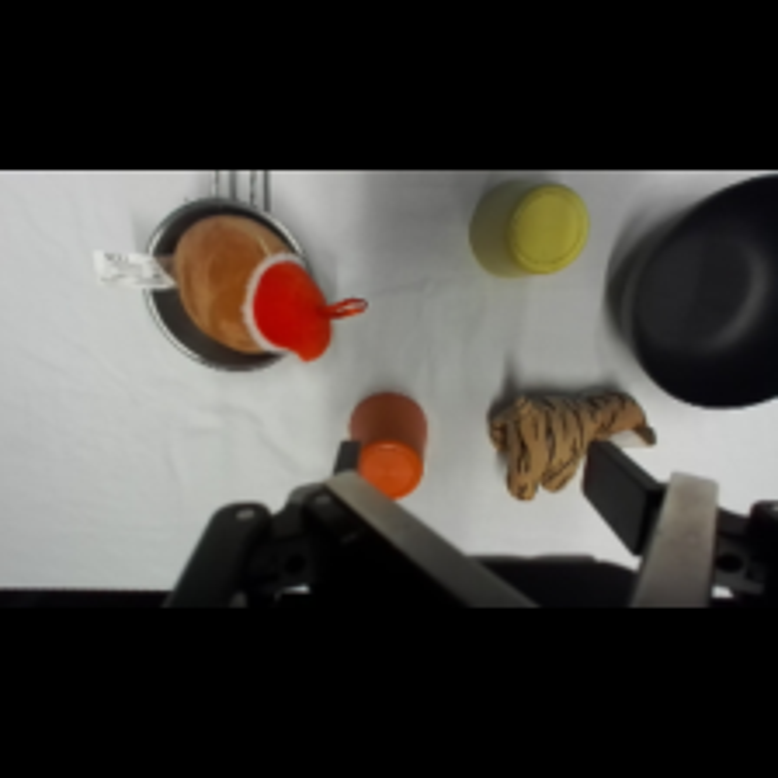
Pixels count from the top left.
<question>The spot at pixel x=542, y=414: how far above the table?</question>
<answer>5.3cm</answer>
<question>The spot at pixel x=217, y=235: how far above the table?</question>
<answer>6.7cm</answer>
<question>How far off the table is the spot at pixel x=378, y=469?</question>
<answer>8.4cm</answer>
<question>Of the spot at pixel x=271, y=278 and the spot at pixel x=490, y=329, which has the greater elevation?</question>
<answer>The spot at pixel x=271, y=278</answer>
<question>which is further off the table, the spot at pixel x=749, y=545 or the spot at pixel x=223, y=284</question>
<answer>The spot at pixel x=749, y=545</answer>
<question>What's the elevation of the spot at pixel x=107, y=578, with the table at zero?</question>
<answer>0.0cm</answer>
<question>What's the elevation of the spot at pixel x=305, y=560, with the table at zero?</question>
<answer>30.1cm</answer>
